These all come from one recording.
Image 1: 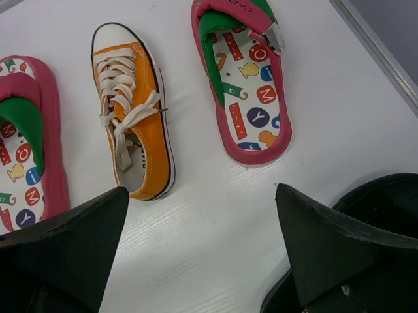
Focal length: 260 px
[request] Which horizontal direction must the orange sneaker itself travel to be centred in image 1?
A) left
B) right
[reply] B
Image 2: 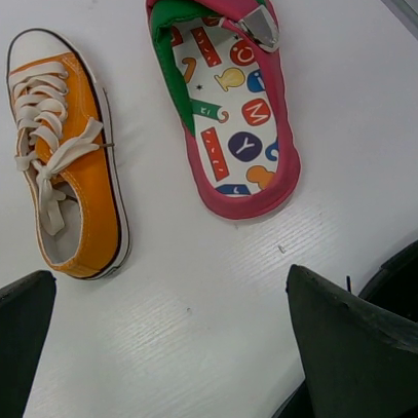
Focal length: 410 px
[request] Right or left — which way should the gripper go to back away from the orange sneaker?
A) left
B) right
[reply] B
